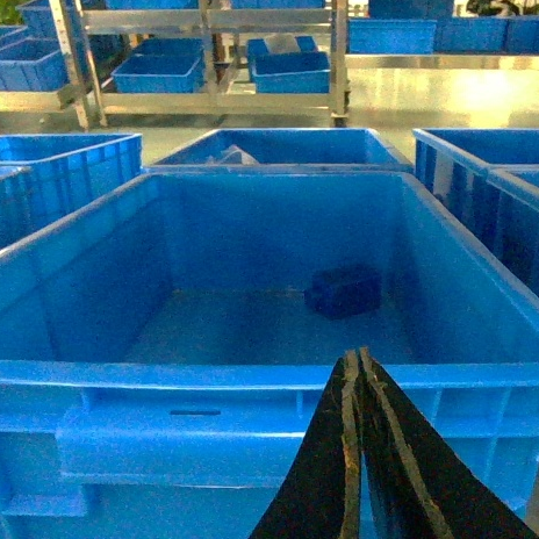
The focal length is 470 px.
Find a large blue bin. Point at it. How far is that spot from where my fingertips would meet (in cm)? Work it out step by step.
Where the fingertips would meet: pixel (354, 376), depth ≈ 10.0 cm
Large blue bin: pixel (307, 149), depth ≈ 97.8 cm
Ahead = object depth − fingertip depth = 97.8 − 10.0 = 87.8 cm
Right of the fingertips ≈ -2.3 cm
Down from the fingertips ≈ -27.7 cm
Distance = √(ahead² + right² + down²) = √(87.8² + (-2.3)² + (-27.7)²) = 92.1 cm
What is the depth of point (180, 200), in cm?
57.0
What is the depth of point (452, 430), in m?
0.181
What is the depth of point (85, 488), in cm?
19.8
